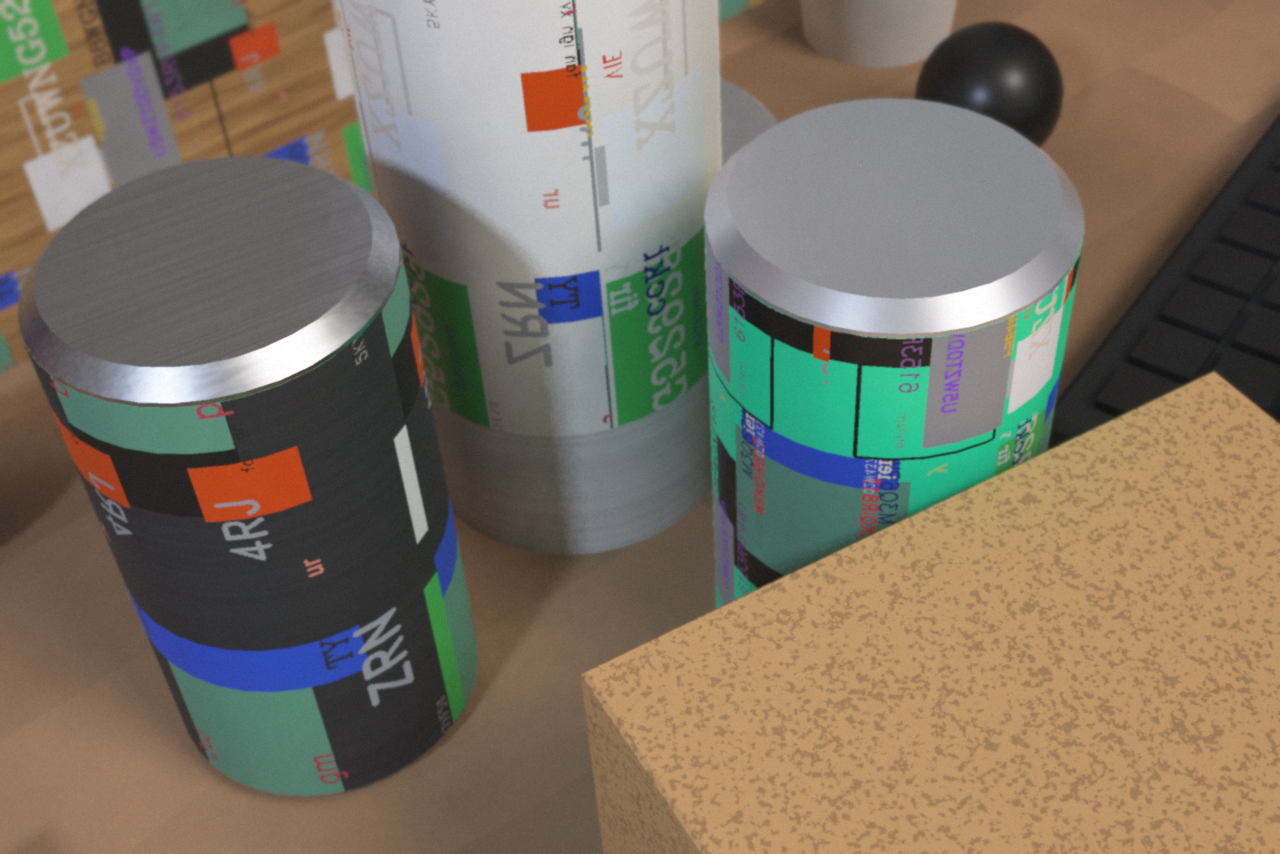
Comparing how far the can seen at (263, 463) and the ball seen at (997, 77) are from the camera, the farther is the ball.
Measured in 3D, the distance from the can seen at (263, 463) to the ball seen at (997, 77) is 269 mm.
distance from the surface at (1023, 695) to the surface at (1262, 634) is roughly 40 mm
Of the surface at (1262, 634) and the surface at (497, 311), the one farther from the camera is the surface at (497, 311).
